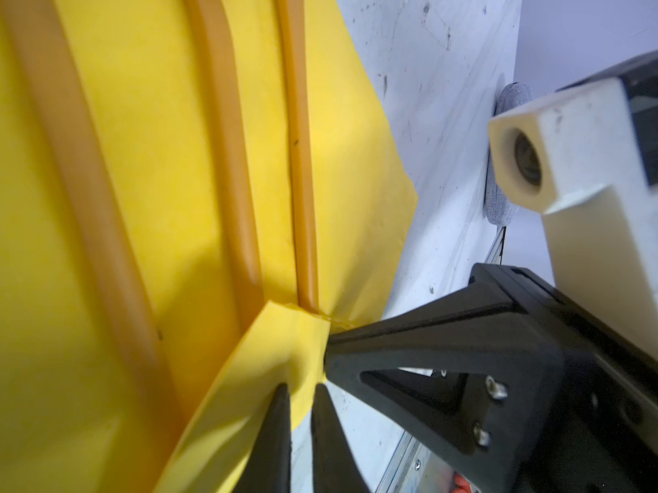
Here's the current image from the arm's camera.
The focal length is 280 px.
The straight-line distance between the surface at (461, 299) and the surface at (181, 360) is 11.3 centimeters.
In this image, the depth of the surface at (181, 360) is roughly 7.1 centimeters.
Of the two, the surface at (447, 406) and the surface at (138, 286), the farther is the surface at (447, 406).
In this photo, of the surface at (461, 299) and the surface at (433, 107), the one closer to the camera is the surface at (461, 299).
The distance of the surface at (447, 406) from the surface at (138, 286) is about 13.5 centimeters.
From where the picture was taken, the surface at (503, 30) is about 32.6 centimeters away.
